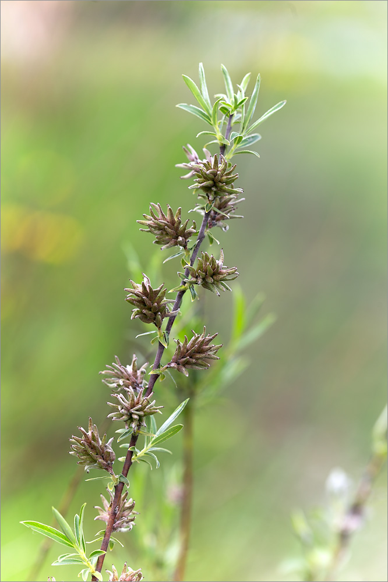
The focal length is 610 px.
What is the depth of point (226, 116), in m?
0.165
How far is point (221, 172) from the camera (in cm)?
14.7
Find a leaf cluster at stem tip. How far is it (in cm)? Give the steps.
Position in the image: (228, 113)
Endpoints: (186, 75), (258, 156)
Size in the image = sqrt((258 - 186)**2 + (156 - 75)**2) = 108 px
Physical size ~ 2.9 cm
Depth = focal length * physical size / size in the image = 610 * 2.9 / 108 = 16.4 cm
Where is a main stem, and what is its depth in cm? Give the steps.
Position in the image: (151, 387)
Endpoints: (95, 579), (231, 115)
Size in the image = sqrt((231 - 95)**2 + (579 - 115)**2) = 484 px
Physical size ~ 11.9 cm
Depth = focal length * physical size / size in the image = 610 * 11.9 / 484 = 15.0 cm
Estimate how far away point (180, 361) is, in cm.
14.9
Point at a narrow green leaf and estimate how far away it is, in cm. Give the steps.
Position in the image: (251, 103)
Endpoints: (243, 132), (259, 73)
Size in the image = sqrt((259 - 243)**2 + (132 - 73)**2) = 61 px
Physical size ~ 1.6 cm
Depth = focal length * physical size / size in the image = 610 * 1.6 / 61 = 16.0 cm
